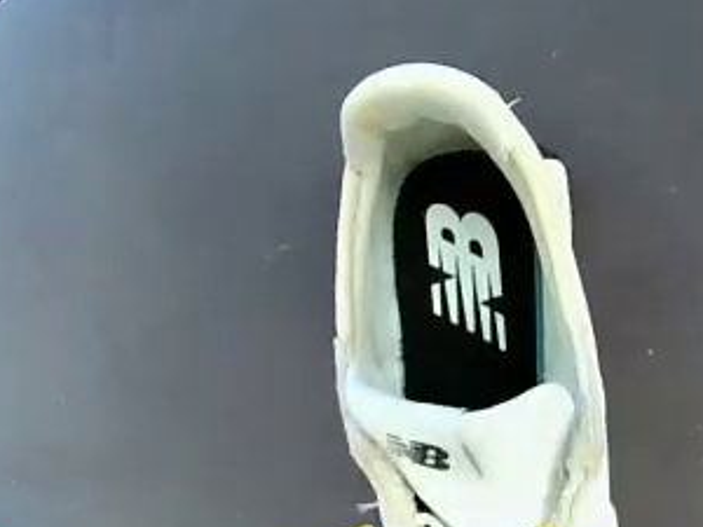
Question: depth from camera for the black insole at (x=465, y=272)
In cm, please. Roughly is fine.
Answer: 19 cm.

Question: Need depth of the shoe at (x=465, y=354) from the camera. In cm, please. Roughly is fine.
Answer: 19 cm.

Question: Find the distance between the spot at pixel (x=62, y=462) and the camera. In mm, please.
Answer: 322 mm.

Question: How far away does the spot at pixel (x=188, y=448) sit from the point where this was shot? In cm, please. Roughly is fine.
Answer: 28 cm.

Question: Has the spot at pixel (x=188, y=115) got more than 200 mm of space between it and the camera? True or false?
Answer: True.

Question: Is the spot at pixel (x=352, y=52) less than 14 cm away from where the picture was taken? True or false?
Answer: False.

